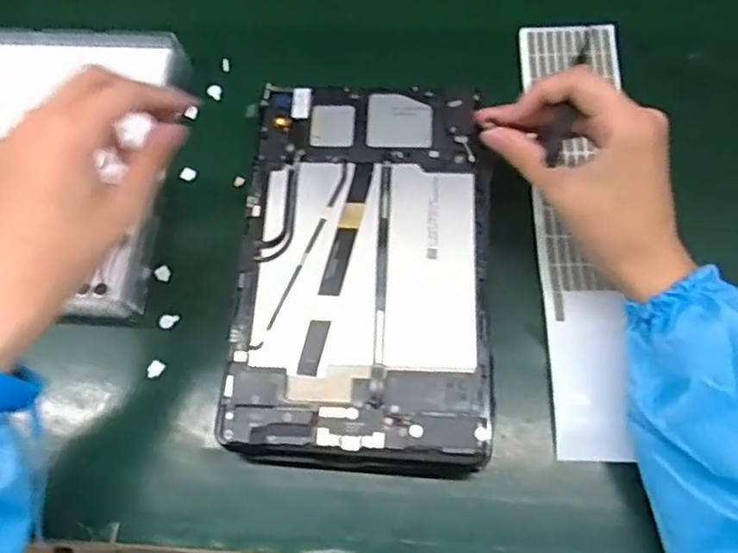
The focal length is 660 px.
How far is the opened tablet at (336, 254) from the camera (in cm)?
40.3
